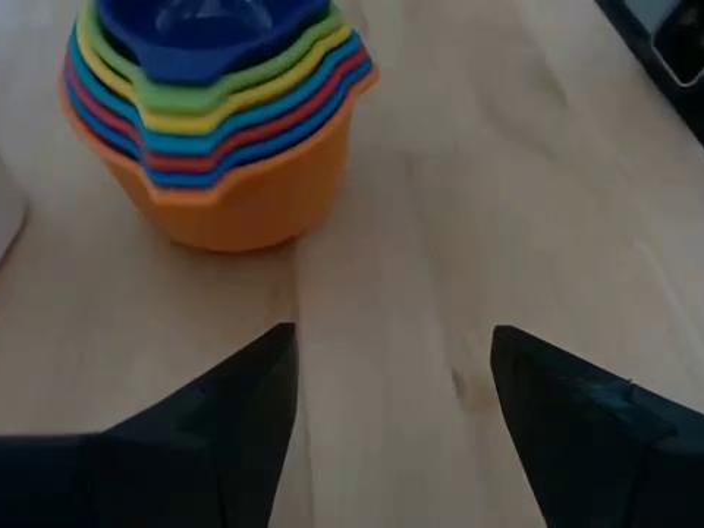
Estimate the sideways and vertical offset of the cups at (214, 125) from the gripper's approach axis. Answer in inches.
Go 1.8 in to the left and 1.9 in up.
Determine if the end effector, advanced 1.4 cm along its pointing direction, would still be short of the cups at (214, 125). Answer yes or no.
Yes
